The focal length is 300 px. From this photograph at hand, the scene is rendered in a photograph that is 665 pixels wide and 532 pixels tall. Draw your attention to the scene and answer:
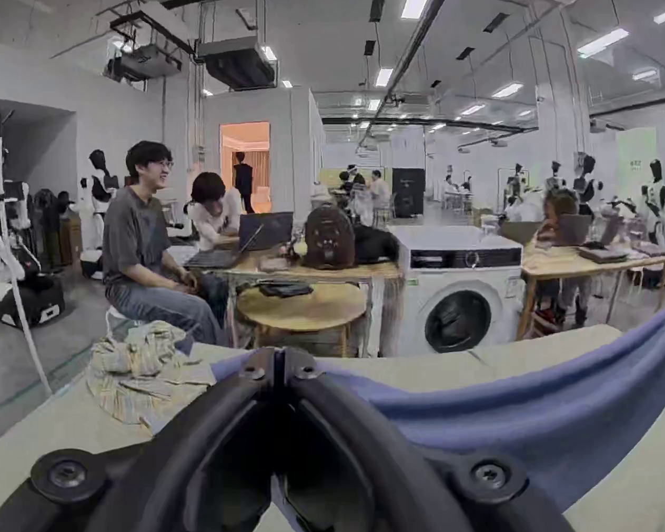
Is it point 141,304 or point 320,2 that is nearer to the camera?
point 141,304

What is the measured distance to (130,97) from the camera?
398.9 centimetres

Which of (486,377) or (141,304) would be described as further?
(141,304)

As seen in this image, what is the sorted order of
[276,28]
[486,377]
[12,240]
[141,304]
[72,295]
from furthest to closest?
1. [276,28]
2. [72,295]
3. [12,240]
4. [141,304]
5. [486,377]

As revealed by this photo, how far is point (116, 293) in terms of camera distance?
1.232 m

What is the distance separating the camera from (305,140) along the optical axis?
5.735 m

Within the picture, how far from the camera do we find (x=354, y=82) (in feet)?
24.227

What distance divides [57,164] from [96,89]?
1426 mm

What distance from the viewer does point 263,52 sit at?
4436 millimetres

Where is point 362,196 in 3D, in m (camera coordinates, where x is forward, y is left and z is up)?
(5.808, -0.618, 1.359)

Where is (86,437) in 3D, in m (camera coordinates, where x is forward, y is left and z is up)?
(0.449, 0.513, -0.421)

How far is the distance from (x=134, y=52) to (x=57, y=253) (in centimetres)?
361.1

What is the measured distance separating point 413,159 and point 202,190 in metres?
7.266

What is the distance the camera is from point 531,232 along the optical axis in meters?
1.619

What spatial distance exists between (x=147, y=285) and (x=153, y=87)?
5.601 m

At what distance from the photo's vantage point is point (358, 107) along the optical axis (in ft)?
25.093

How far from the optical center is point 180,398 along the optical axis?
61.8 centimetres

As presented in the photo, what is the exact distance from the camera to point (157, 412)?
0.559 m

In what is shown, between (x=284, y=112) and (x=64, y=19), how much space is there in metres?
5.635

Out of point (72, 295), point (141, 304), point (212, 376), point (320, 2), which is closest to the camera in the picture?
point (212, 376)

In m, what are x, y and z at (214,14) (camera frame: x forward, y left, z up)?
(4.325, 2.225, 5.178)

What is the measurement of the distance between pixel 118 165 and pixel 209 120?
88.63 inches
